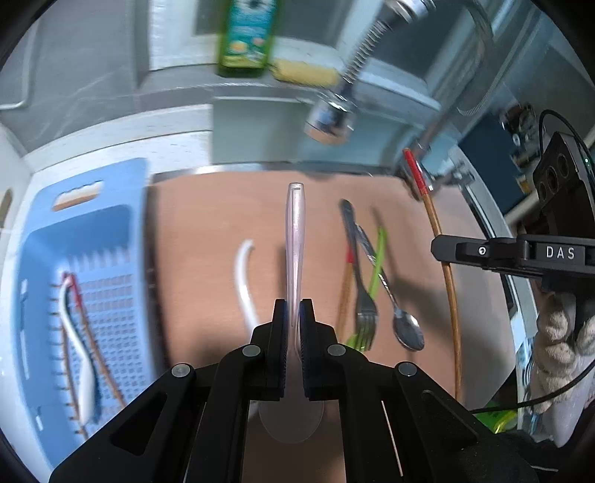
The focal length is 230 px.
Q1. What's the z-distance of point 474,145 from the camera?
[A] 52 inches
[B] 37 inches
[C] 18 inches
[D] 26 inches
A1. C

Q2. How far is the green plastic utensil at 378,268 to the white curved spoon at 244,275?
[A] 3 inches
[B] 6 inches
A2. B

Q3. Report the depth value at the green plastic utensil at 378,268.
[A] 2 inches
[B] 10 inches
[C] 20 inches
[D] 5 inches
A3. B

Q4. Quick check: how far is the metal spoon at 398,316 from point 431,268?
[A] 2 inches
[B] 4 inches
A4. B

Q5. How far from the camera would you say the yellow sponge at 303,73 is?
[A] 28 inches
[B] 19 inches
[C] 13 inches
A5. C

